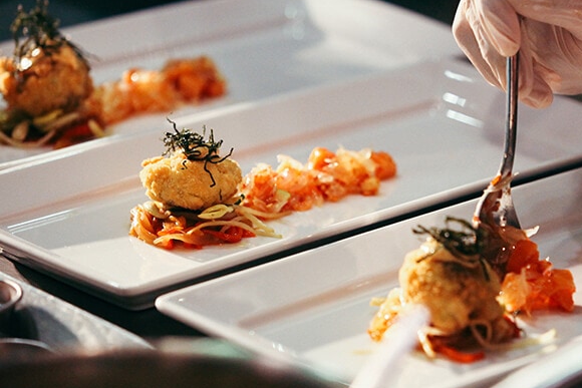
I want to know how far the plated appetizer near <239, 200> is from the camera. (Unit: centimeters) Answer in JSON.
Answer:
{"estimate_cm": 89.5}
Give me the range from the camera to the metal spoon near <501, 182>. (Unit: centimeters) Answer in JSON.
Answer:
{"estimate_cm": 84.0}
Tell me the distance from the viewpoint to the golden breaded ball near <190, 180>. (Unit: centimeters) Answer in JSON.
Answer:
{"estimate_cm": 88.9}
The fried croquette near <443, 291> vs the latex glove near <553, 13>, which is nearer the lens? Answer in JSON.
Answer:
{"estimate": "fried croquette"}
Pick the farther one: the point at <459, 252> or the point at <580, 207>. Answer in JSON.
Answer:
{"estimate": "point at <580, 207>"}
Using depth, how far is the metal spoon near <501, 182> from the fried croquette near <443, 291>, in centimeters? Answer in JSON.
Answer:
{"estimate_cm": 10.8}
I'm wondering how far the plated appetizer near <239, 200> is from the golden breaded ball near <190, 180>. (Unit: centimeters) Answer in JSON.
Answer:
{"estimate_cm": 2.9}
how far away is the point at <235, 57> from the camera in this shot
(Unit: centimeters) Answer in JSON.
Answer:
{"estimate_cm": 124.1}
